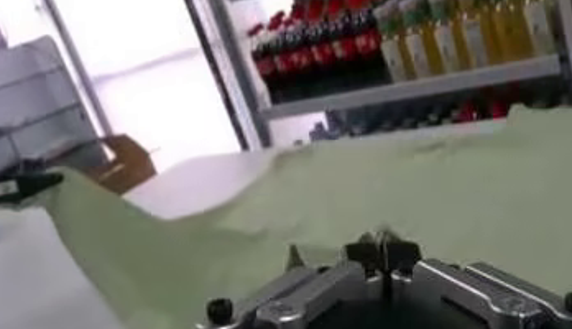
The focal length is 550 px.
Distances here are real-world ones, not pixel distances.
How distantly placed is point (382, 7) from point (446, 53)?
20.3 centimetres

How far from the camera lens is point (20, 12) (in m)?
3.352

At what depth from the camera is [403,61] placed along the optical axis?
1296 mm

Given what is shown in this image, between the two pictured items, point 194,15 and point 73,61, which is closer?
point 194,15

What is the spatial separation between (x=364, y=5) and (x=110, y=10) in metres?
1.960

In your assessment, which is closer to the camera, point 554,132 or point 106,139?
point 554,132

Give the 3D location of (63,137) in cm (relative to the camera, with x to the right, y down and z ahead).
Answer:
(-130.7, -17.0, 347.0)

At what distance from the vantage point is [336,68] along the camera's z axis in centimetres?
143.8

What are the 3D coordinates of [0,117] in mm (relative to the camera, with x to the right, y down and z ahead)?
(-1566, -269, 3279)

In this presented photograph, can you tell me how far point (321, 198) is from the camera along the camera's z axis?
65.2 centimetres

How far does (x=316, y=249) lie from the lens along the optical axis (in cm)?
51.6

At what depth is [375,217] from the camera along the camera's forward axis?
544mm

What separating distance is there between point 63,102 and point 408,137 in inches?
122.91

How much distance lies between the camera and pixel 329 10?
138.6 cm

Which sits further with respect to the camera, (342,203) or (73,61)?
(73,61)

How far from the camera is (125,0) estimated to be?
9.245 ft

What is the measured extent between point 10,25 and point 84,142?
831mm

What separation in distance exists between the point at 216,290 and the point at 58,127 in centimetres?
321.6

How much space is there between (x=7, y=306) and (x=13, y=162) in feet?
9.295

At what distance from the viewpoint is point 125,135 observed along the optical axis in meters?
3.147

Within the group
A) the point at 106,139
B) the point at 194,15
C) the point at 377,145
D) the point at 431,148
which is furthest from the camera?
the point at 106,139

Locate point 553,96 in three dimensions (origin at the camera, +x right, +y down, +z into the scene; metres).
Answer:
(0.658, -0.167, 1.255)

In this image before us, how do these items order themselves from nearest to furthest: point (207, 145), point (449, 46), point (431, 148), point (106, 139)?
point (431, 148), point (449, 46), point (207, 145), point (106, 139)
